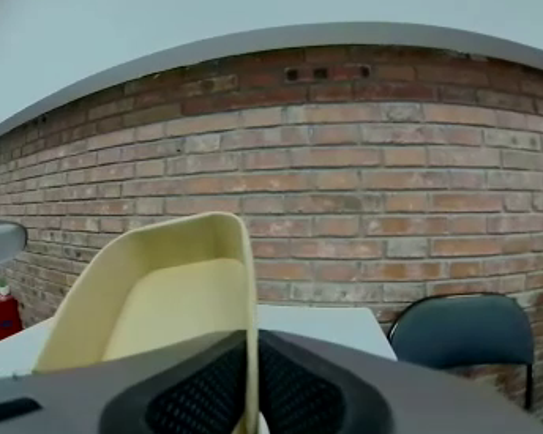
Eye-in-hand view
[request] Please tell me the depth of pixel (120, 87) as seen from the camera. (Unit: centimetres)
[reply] 65.4 centimetres
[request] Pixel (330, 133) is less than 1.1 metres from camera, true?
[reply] yep
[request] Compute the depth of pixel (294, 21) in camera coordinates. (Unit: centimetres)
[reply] 42.8 centimetres
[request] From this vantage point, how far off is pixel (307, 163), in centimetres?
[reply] 58.7 centimetres
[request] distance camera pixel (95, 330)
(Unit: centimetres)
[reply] 13.0 centimetres
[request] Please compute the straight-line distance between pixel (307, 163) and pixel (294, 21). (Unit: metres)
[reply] 0.331 metres
